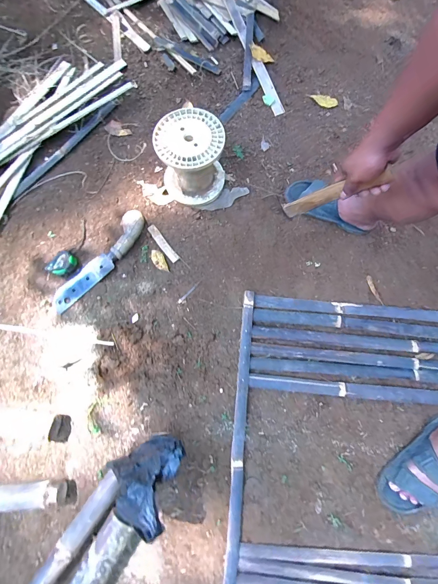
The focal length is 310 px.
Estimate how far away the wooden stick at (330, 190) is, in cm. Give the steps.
Edge pixels: (283, 211), (390, 172)
Actual size ≈ 23.5 cm
Apparent size = √((390 - 283)² + (211 - 172)²) = 114 px
Distance from the camera = focal length × actual size / apparent size = 310 × 23.5 / 114 = 63.9 cm
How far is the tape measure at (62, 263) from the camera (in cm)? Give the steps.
Edge pixels: (70, 251), (49, 273)
Actual size ≈ 9.2 cm
Apparent size = √((70 - 49)² + (273 - 251)²) = 30 px
Distance from the camera = focal length × actual size / apparent size = 310 × 9.2 / 30 = 95.1 cm
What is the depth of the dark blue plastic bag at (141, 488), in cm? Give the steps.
Edge pixels: (174, 437), (145, 542)
Actual size ≈ 24.8 cm
Apparent size = √((174 - 145)² + (542 - 437)²) = 109 px
Distance from the camera = focal length × actual size / apparent size = 310 × 24.8 / 109 = 70.5 cm
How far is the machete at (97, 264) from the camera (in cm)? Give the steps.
Edge pixels: (143, 215), (56, 313)
Actual size ≈ 39.3 cm
Apparent size = √((143 - 56)² + (313 - 215)²) = 131 px
Distance from the camera = focal length × actual size / apparent size = 310 × 39.3 / 131 = 93.0 cm
